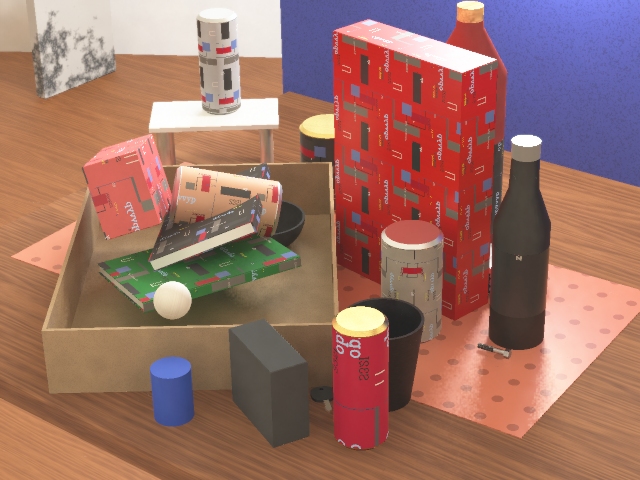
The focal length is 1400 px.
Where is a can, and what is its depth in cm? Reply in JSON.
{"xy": [360, 377], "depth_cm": 130.0}
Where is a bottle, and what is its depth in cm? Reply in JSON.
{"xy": [520, 253], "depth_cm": 144.3}
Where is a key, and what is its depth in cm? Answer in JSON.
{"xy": [323, 396], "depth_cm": 142.1}
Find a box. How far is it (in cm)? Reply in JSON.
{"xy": [414, 152], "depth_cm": 151.0}
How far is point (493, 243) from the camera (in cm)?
146.6
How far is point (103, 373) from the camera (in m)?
1.429
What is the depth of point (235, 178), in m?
1.597
